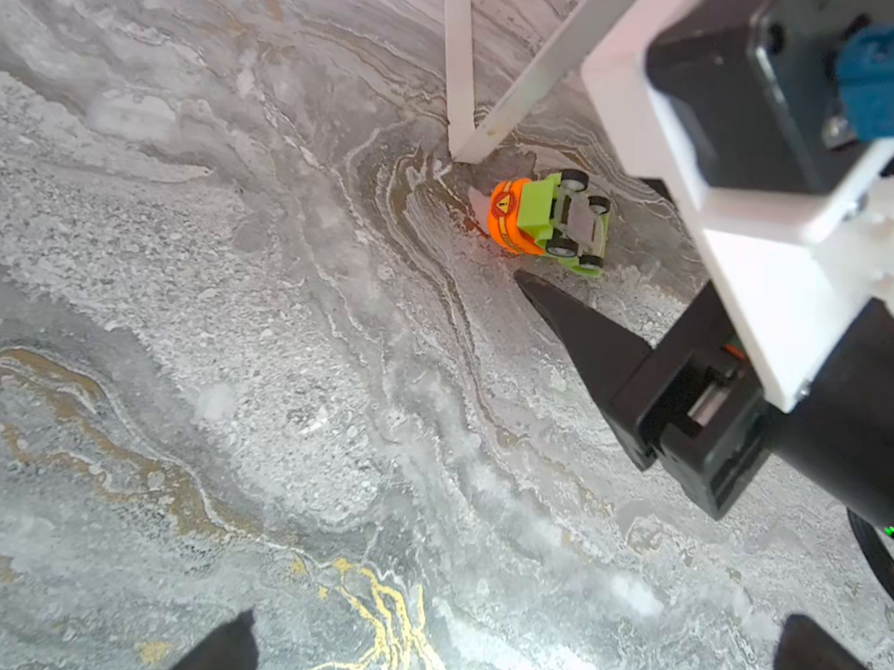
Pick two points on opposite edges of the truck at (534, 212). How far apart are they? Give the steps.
Physical size ≈ 5.1 cm
Edges: (489, 203), (609, 228)
Size in pixels = √((609 - 489)² + (228 - 203)²) = 123 px
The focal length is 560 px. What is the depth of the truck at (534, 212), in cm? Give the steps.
Depth = focal length × physical size / size in pixels = 560 × 5.1 / 123 = 23.2 cm
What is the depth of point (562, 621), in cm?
24.5
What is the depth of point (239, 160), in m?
0.20
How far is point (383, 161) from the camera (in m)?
0.22
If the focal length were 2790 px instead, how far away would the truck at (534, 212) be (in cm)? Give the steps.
Depth = focal length × physical size / size in pixels = 2790 × 5.1 / 123 = 115.7 cm
